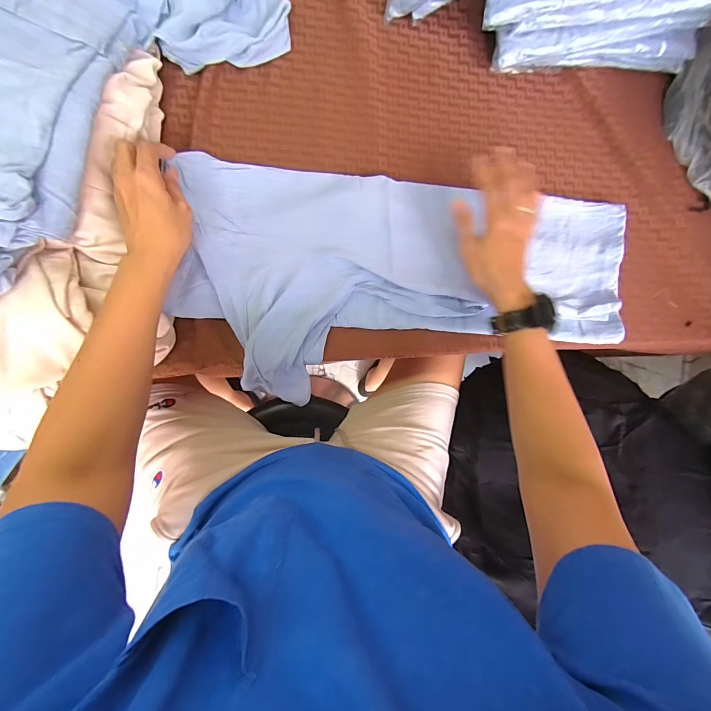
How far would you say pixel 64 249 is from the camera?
0.360 m

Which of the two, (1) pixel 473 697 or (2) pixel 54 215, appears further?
(2) pixel 54 215

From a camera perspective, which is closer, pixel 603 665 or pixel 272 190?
pixel 603 665

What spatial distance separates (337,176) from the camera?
1.472ft

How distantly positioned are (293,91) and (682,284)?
654 millimetres

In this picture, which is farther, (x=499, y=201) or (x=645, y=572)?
(x=499, y=201)

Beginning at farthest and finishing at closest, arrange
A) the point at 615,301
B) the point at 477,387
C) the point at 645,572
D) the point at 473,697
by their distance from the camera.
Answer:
the point at 477,387 → the point at 615,301 → the point at 645,572 → the point at 473,697

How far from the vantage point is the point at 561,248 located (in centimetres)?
48.5

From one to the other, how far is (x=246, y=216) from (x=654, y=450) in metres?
0.669

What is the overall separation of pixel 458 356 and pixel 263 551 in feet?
1.504

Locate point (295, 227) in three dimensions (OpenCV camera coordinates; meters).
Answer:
(-0.081, -0.172, 0.439)

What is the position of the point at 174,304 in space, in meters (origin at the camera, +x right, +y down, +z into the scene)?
(-0.232, -0.065, 0.418)

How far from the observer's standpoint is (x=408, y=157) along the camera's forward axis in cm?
47.9

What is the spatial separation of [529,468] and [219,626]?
31.9cm

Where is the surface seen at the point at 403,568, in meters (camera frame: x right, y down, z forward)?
(0.037, 0.164, 0.252)

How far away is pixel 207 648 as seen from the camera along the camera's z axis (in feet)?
0.647

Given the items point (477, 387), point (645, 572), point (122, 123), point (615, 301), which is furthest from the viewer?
point (477, 387)

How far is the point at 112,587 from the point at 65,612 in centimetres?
3.4

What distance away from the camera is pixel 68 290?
1.092 feet

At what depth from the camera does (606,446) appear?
19.15 inches

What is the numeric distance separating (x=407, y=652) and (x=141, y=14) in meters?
0.706

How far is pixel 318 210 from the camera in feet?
1.451

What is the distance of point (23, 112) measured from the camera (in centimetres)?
30.4
